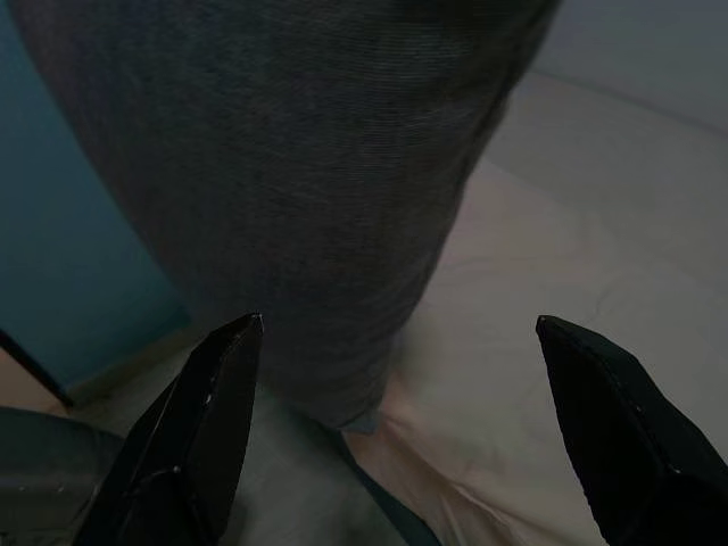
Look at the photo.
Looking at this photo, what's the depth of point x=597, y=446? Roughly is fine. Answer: 84 millimeters
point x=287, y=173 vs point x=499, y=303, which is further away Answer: point x=499, y=303
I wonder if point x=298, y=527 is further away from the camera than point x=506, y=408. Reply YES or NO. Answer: YES
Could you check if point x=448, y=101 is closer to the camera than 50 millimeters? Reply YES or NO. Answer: NO
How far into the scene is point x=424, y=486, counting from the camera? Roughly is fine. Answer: 519 millimeters
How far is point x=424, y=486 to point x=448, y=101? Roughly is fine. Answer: 503 millimeters
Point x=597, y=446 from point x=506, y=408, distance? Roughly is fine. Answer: 352 millimeters
